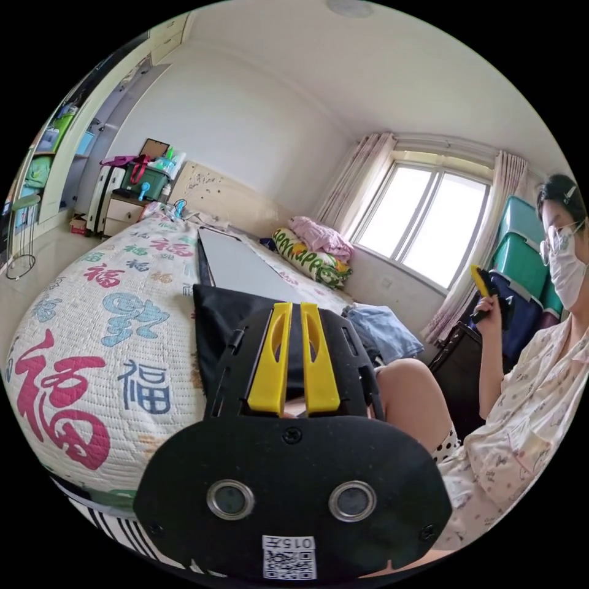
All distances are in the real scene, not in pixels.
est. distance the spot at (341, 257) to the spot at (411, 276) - 1.04m.
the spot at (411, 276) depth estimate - 1.98m.
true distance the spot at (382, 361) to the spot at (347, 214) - 2.62m.
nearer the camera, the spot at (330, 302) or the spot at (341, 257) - The spot at (330, 302).
